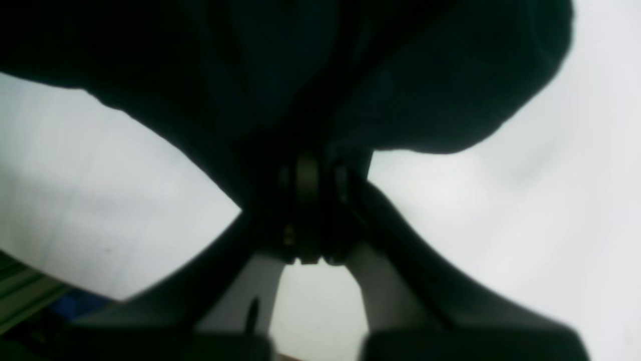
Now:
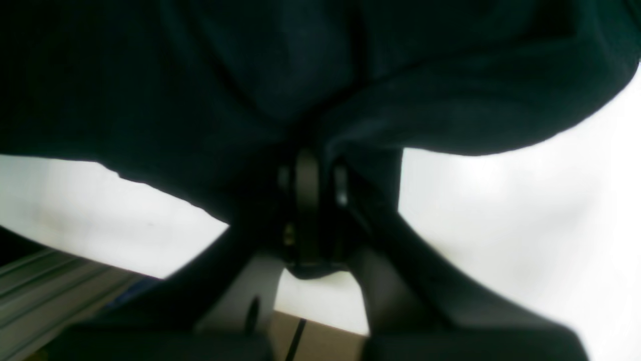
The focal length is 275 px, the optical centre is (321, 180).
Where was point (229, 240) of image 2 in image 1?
on the gripper
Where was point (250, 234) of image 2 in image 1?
on the gripper
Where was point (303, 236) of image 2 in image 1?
on the gripper
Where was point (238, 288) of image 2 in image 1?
on the gripper
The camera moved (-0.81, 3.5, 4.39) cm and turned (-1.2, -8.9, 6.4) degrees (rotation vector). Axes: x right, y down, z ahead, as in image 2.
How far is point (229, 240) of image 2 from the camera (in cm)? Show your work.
Match in image 1: it moves with the camera, so can't triangulate
Depth ≈ 7.0 cm
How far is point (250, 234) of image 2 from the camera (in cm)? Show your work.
Match in image 1: it moves with the camera, so can't triangulate
Depth ≈ 7.2 cm
